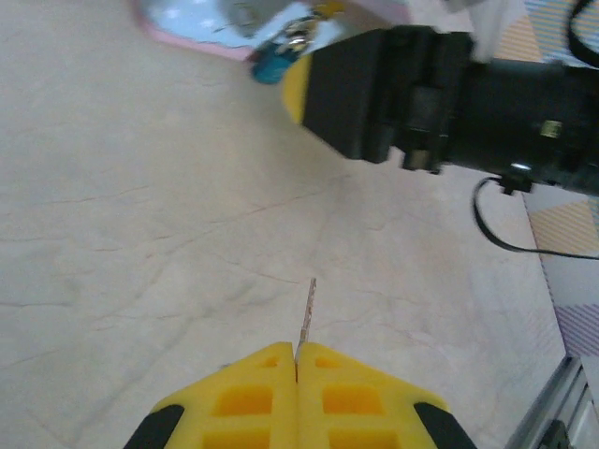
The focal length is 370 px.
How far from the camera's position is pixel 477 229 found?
1.479 feet

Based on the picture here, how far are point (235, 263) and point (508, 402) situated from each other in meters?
0.376

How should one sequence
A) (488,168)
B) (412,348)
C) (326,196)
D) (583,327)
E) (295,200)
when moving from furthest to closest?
(583,327) > (412,348) > (326,196) > (295,200) > (488,168)

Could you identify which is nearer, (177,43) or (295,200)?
(177,43)

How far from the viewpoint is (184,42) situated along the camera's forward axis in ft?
0.684

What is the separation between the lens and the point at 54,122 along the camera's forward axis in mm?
156

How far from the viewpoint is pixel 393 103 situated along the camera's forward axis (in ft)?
0.567

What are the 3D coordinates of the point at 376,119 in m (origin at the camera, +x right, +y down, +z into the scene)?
(0.039, -0.051, 0.175)

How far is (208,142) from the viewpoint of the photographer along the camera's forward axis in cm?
20.8

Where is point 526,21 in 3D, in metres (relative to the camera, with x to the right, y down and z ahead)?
(0.429, -0.376, 0.671)

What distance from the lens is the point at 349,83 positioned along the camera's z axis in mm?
172

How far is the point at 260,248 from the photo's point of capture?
21.6 cm

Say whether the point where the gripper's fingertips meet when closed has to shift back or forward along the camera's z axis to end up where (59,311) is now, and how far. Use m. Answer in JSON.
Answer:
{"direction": "forward", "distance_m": 0.049}

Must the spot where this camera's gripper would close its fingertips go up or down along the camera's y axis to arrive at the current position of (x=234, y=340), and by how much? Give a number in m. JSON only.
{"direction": "down", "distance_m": 0.025}

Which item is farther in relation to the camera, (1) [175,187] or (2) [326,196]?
(2) [326,196]

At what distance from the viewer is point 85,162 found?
16.1 centimetres

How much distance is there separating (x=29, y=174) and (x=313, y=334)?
169mm

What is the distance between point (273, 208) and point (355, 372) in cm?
16.3

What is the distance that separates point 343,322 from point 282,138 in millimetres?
131

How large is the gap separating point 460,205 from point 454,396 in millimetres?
214

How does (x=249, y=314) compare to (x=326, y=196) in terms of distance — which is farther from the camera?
(x=326, y=196)

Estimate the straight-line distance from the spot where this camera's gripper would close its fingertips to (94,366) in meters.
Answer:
0.099

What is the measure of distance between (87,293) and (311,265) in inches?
5.23

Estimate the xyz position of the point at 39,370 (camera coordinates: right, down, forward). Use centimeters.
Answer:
(-9.4, 5.3, 13.4)

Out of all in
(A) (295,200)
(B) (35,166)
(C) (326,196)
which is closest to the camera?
(B) (35,166)

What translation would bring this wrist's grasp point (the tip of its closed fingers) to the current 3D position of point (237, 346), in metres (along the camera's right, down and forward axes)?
(-0.030, 0.028, 0.099)

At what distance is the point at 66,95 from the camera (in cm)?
16.2
